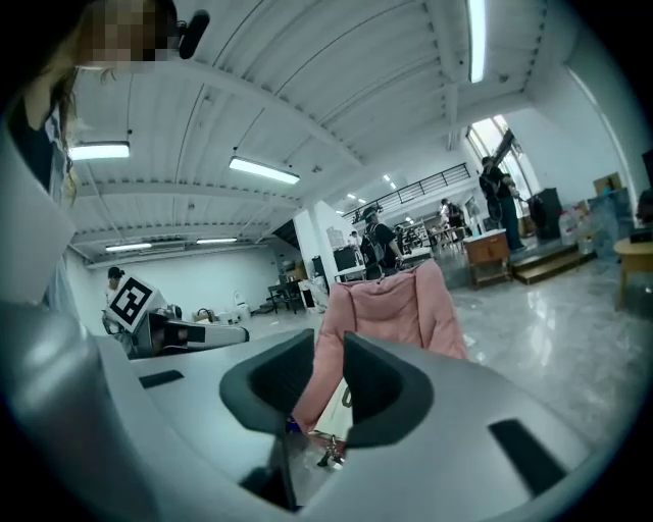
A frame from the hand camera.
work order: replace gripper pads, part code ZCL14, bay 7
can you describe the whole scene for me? it's a fisheye view of a big, bright indoor space with a white beamed ceiling, strip lights and a shiny floor. a pink padded item stands just past the gripper, and several people are spread around the room near desks and equipment. there's also a black and white square marker on a device off to the left.
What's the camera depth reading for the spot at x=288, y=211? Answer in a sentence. The camera is 4.15 metres from the spot at x=288, y=211.
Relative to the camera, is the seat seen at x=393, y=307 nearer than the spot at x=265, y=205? yes
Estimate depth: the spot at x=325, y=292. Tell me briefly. 3.51 metres.
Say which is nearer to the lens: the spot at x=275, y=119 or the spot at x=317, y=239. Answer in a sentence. The spot at x=275, y=119 is nearer the lens.
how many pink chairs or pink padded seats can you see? just one
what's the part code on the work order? the part code is ZCL14.
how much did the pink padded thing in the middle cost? the photo doesn't show a price, so i can't tell what it cost.
